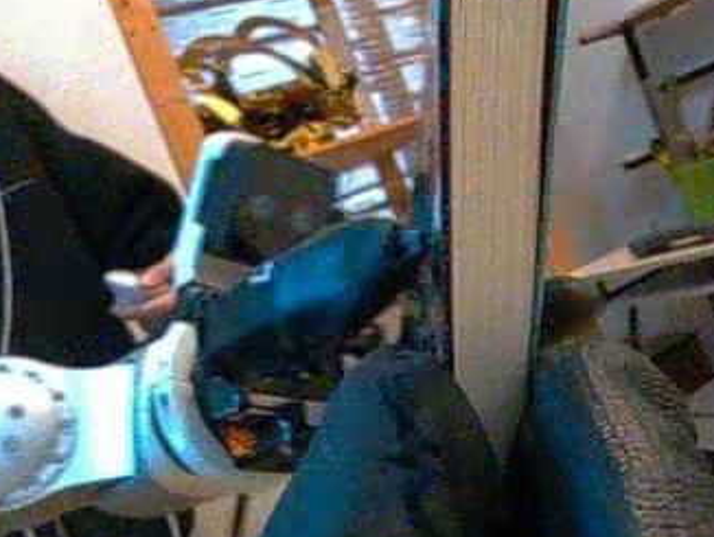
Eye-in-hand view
how far between the person located at column 9, row 246 and the book located at column 502, row 38

84.7 cm

Report the depth value at the spot at column 331, row 500.

6.8 cm

What's the camera depth reading for the person located at column 9, row 246?

84.8 cm

The book located at column 502, row 38 or the spot at column 97, row 224: which one is nearer the camera?

the book located at column 502, row 38

The spot at column 360, row 323 or the spot at column 465, row 424, farther from camera?

the spot at column 360, row 323

Say whether the spot at column 478, row 448 sits closer to the lens than the spot at column 14, row 286 does. Answer yes or no.

yes

